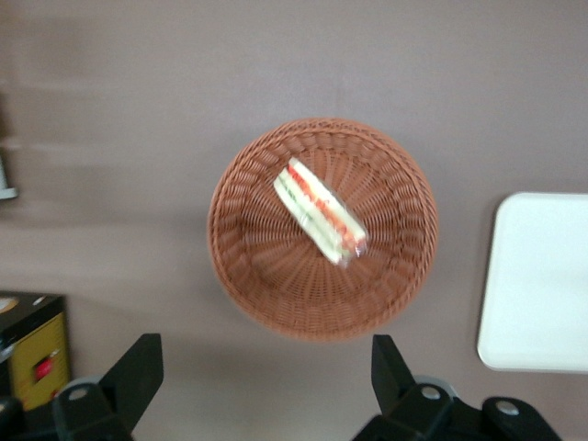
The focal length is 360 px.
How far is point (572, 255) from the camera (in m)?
0.505
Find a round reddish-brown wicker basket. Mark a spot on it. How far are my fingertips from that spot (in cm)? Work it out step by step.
Where the fingertips would meet: at (270, 339), depth ≈ 16.3 cm
Round reddish-brown wicker basket: at (270, 266), depth ≈ 51.0 cm
Ahead = object depth - fingertip depth = 51.0 - 16.3 = 34.7 cm
Right of the fingertips ≈ -2.5 cm
Down from the fingertips ≈ 0.7 cm
Straight-line distance = sqrt(ahead^2 + right^2 + down^2) = sqrt(34.7^2 + (-2.5)^2 + 0.7^2) = 34.8 cm
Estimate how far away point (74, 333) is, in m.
0.553
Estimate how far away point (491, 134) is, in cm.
47.8
